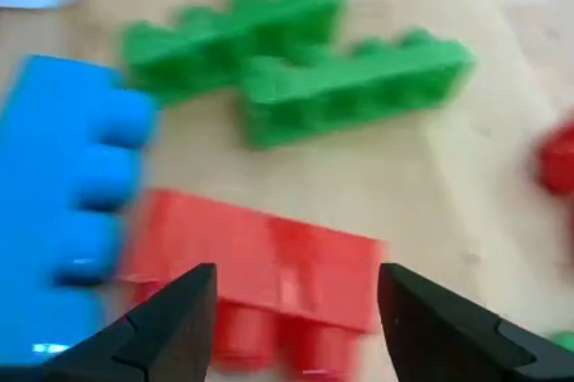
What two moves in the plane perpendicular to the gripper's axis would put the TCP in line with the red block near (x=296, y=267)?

5 mm right; 23 mm down.

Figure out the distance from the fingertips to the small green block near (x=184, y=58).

140 mm.

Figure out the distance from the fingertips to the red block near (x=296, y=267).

52 mm.

